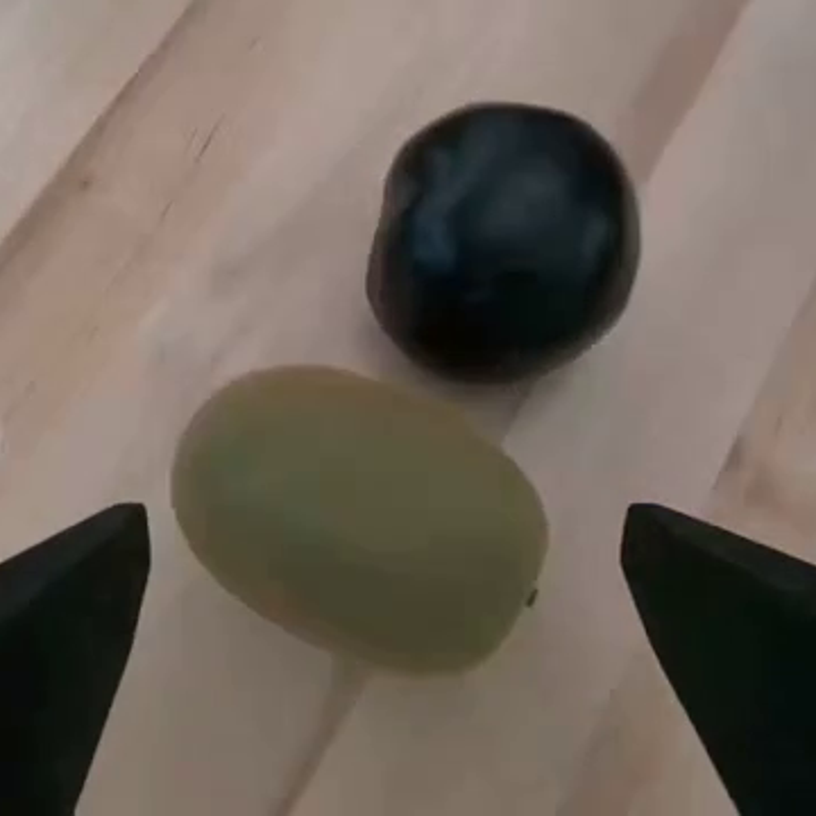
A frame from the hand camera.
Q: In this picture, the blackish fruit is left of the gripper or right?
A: Right
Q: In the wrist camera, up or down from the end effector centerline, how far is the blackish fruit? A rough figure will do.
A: 40mm up
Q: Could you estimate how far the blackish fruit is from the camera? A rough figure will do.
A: 136mm
